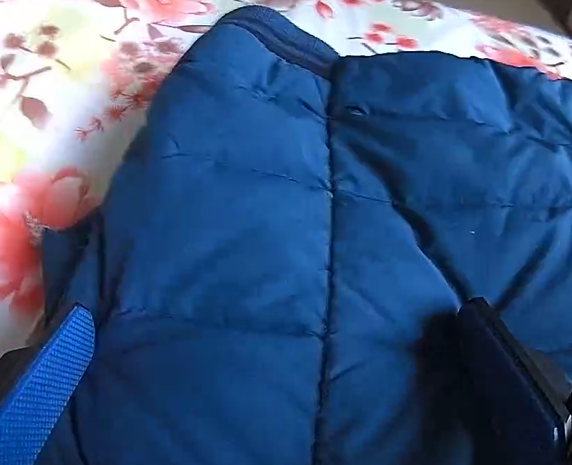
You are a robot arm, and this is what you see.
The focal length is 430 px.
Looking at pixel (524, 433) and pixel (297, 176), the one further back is pixel (297, 176).
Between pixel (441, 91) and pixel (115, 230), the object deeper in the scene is pixel (441, 91).
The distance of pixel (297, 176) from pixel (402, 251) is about 1.6 inches.
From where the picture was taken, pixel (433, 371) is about 4.3 inches away.
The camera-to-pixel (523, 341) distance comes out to 4.3 inches.
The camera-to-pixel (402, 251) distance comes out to 5.0 inches.
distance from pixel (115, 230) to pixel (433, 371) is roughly 3.9 inches
